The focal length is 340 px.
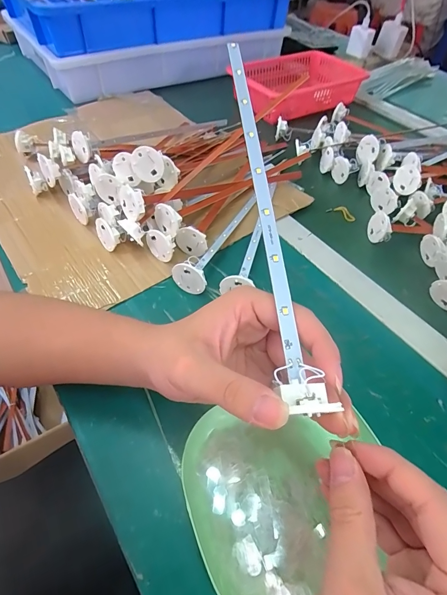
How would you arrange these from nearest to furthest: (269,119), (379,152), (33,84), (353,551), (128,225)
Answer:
1. (353,551)
2. (128,225)
3. (379,152)
4. (269,119)
5. (33,84)

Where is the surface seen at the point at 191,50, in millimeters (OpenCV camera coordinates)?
(-64, -492, 673)

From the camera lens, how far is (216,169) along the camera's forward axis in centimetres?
50.8

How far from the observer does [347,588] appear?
5.40 inches

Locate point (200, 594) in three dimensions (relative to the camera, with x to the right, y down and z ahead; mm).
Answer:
(-15, 191, 217)

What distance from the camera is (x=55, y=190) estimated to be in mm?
462

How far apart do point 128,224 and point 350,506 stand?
329 mm

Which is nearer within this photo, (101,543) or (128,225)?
(128,225)

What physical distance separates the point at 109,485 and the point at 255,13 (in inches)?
34.61

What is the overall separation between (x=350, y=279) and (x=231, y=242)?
145 millimetres

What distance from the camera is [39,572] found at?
1.281ft

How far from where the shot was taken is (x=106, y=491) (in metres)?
0.255

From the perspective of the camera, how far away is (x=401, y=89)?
0.761m

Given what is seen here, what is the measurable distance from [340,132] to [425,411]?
438 mm

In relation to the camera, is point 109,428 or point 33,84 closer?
point 109,428

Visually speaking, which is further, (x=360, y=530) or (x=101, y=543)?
(x=101, y=543)

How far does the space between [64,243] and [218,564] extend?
0.363 m

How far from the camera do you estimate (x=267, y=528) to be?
0.236 m

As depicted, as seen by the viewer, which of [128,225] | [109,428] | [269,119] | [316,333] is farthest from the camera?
[269,119]

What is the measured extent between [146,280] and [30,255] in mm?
146

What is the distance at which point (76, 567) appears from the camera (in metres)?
0.398

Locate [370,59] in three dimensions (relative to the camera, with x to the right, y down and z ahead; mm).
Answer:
(339, -549, 778)

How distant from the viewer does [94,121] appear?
1.951 feet
